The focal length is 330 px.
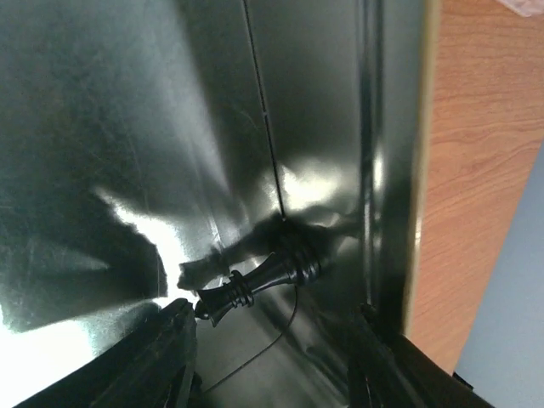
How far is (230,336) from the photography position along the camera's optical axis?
0.419ft

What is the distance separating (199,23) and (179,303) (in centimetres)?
7.0

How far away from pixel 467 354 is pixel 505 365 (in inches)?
1.56

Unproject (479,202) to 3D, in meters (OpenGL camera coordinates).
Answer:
(0.137, 0.000, -0.218)

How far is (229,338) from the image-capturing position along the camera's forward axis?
5.03 inches

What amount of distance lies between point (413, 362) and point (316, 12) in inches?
2.80

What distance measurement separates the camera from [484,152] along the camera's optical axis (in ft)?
0.637

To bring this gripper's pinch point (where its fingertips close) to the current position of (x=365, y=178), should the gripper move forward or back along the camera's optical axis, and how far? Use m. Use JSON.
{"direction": "back", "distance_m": 0.021}

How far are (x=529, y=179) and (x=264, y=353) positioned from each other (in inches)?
11.95

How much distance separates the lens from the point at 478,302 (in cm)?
30.1

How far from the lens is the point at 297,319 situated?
14.3cm

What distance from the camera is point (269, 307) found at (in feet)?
0.442

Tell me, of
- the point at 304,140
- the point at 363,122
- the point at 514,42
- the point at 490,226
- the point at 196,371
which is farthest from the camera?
the point at 490,226

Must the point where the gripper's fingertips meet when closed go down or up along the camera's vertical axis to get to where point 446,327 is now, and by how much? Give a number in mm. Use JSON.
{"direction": "down", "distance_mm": 72}

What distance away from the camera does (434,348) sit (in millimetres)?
280

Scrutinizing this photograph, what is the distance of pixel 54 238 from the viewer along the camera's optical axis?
0.082m

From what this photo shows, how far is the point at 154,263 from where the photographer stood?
100mm

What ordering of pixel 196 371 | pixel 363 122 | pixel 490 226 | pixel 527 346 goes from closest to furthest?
pixel 363 122 < pixel 196 371 < pixel 490 226 < pixel 527 346

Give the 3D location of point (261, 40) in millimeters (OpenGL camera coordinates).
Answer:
(-3, 43, -88)

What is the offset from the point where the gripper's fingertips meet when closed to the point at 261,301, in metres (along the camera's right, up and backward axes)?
(-0.006, -0.006, -0.035)

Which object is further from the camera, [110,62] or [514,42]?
[514,42]

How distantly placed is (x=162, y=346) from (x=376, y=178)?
0.057 m

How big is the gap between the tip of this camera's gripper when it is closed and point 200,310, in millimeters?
24

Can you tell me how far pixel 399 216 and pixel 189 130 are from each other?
0.191 ft

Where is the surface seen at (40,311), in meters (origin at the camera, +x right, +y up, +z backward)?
(-0.061, -0.029, -0.086)

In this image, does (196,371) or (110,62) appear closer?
(110,62)

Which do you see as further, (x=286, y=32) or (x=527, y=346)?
(x=527, y=346)
